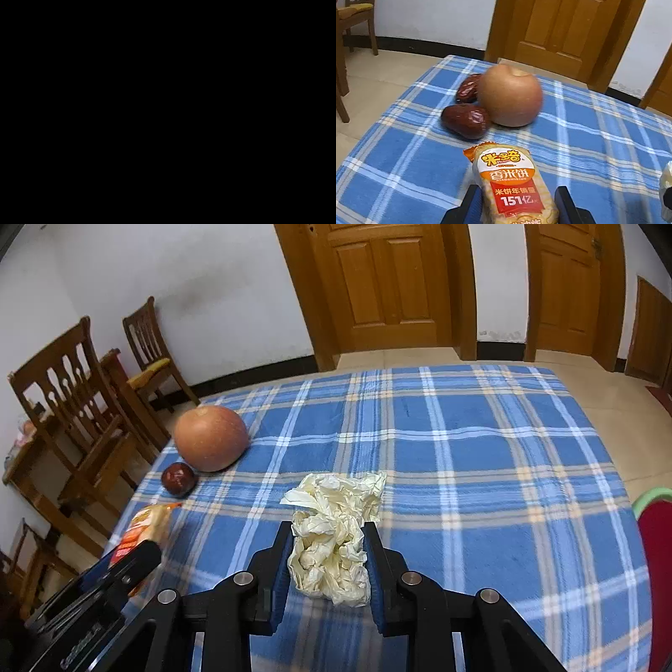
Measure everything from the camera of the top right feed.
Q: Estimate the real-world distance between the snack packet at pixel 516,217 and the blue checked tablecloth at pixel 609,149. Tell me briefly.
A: Best guess: 19.9 cm.
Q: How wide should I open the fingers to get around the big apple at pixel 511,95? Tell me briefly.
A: About 7.4 cm, judging by the image.
